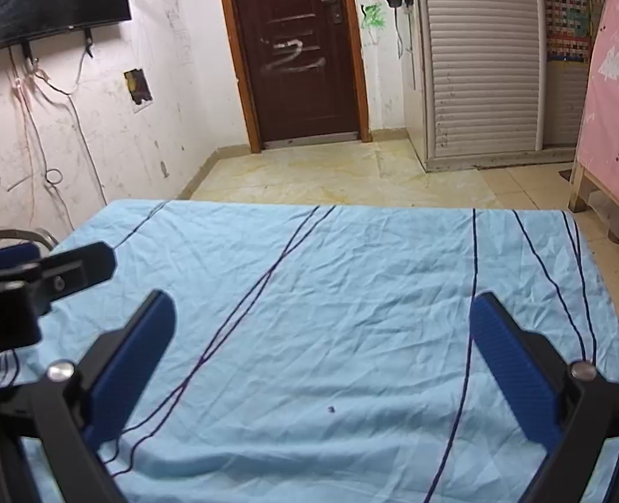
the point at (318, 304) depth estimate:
0.3 metres
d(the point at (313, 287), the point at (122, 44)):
1.8 metres
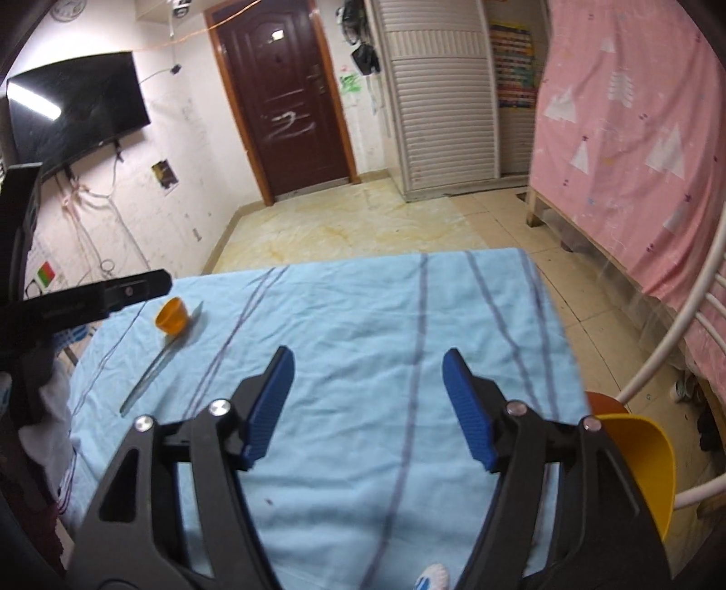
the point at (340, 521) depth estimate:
0.1 metres
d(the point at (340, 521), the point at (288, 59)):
2.6 metres
